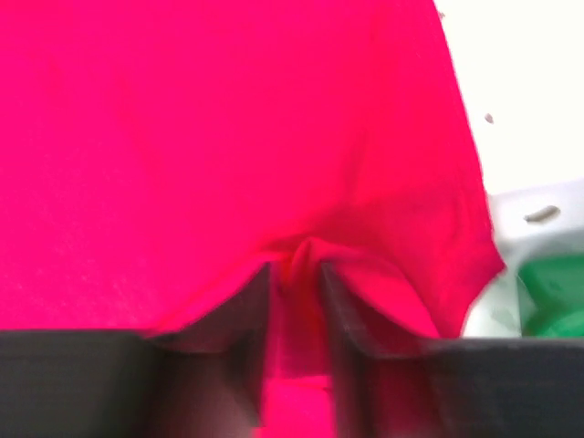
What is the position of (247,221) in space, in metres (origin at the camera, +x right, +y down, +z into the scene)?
(-0.028, -0.002, 0.193)

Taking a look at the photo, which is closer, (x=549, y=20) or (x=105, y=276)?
(x=549, y=20)

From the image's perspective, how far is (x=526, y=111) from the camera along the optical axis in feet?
0.493

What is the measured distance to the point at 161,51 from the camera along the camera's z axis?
0.533 ft

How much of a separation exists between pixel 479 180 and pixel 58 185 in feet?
0.733

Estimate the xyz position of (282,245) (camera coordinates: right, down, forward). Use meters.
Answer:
(-0.009, 0.011, 0.195)

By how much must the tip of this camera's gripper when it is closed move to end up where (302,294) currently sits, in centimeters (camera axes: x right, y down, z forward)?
(0.3, 1.3, 1.2)

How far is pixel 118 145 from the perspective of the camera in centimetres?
18.6

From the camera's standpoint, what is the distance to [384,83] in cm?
15.2

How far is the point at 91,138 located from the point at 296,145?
0.109 meters

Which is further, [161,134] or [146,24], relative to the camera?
[161,134]

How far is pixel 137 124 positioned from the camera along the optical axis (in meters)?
0.180

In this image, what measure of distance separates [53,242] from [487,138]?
25.0 centimetres

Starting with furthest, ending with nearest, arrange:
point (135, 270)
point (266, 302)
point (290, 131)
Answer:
point (135, 270) → point (290, 131) → point (266, 302)

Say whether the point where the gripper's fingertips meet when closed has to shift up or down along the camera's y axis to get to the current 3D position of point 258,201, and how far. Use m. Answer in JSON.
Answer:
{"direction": "up", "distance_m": 0.030}

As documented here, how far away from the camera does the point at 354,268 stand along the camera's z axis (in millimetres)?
182

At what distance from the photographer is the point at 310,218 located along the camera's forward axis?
186 millimetres

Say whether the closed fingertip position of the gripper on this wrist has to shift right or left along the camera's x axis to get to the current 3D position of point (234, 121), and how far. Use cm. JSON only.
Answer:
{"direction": "left", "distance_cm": 2.9}

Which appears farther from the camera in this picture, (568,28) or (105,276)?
(105,276)

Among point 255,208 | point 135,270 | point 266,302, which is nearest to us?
point 266,302

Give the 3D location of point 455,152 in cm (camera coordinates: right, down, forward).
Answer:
(7.0, -3.2, 16.0)

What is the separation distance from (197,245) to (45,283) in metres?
0.120

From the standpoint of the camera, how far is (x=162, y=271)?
8.51 inches

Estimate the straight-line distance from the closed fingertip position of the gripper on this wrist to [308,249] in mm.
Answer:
35

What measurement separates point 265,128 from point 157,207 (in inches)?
3.10

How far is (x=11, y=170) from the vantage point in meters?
0.203
